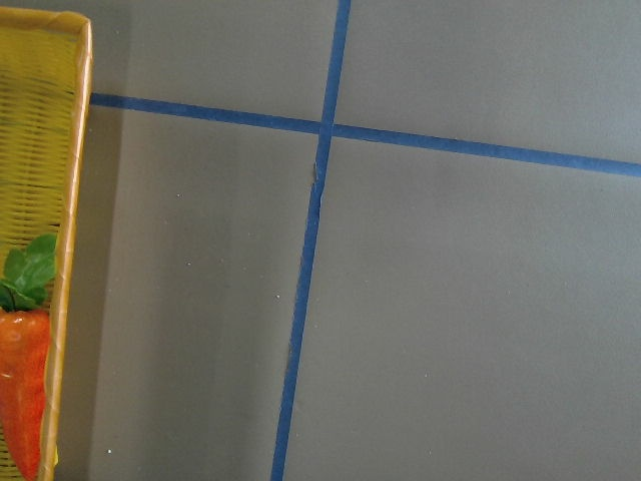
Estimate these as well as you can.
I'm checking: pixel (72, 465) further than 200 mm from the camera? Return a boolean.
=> true
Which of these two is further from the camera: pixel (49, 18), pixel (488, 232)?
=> pixel (488, 232)
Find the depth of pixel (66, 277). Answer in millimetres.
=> 318 mm
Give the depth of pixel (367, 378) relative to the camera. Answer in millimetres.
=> 380 mm
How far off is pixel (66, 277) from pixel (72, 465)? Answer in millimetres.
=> 183 mm
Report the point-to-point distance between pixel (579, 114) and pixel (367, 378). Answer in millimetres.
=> 271 mm
